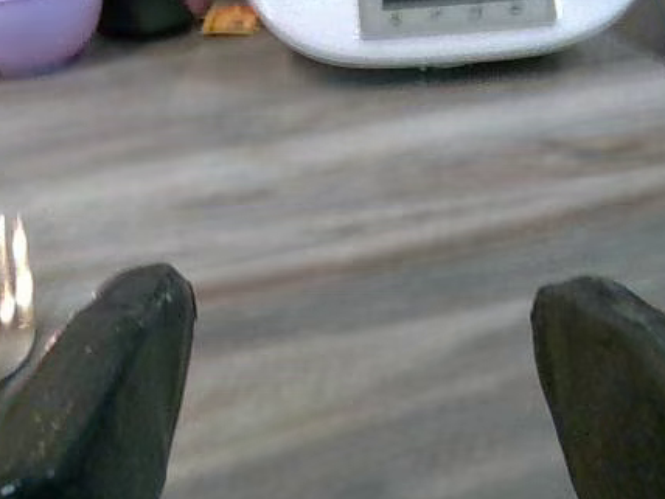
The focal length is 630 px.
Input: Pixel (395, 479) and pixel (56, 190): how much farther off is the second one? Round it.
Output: 0.15 metres.
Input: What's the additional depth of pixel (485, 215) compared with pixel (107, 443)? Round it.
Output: 0.21 metres.
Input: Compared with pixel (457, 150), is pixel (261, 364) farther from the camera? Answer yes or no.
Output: No.
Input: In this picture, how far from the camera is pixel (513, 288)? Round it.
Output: 0.23 metres.
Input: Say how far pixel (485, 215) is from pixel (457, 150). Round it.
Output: 0.07 metres.
